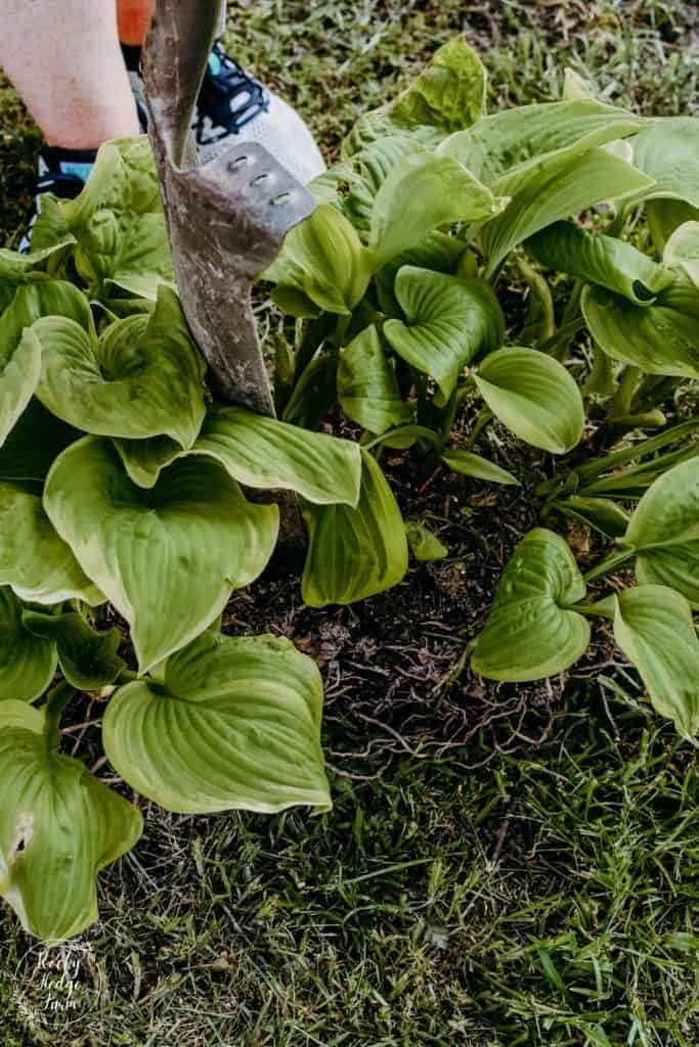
In the depth comparison of the sneaker at [244, 116] and the pale green leaf at [160, 539], the closer one is the pale green leaf.
From where the picture was taken, the large hosta leaf at [258, 456] is about 108 cm away.
The distance from the camera to pixel [687, 7] minus the distance to pixel [518, 374] comes out to 54 cm.
